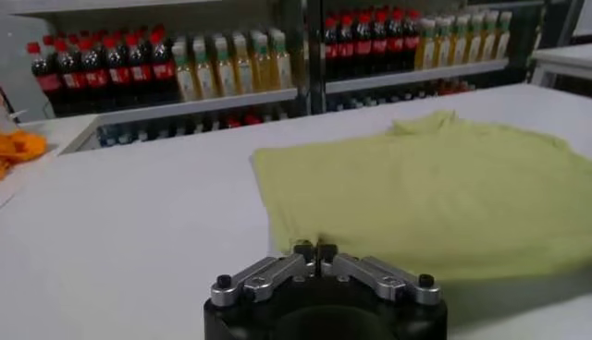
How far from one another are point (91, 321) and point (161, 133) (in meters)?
1.08

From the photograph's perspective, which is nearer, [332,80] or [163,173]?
[163,173]

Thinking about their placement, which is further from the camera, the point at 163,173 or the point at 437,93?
the point at 437,93

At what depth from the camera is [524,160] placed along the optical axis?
1.591ft

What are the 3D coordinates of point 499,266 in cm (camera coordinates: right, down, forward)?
(19.8, 8.9, 29.4)

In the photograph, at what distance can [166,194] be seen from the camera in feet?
1.54

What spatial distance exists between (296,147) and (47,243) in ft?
1.27

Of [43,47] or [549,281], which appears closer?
[549,281]

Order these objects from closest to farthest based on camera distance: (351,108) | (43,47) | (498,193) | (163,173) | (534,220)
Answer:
(534,220) < (498,193) < (163,173) < (43,47) < (351,108)

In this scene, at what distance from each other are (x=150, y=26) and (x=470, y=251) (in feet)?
4.57

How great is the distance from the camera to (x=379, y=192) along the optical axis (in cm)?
43.2

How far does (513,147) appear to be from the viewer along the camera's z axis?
0.52 metres

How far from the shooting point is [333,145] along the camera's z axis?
0.56m

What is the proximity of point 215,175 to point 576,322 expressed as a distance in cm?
46.8

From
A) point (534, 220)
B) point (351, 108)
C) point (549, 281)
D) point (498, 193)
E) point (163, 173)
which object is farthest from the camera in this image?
point (351, 108)

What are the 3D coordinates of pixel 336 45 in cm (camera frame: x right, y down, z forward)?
(15.4, -49.5, 116.8)

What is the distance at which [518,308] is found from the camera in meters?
0.27

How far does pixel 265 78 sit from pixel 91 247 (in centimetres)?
92.0

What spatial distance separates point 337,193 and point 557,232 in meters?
0.26

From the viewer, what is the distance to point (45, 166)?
572mm

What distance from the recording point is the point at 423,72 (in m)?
1.28

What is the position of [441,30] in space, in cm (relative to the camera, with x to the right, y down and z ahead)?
(60.1, -59.7, 124.8)

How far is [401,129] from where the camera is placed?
0.61 metres
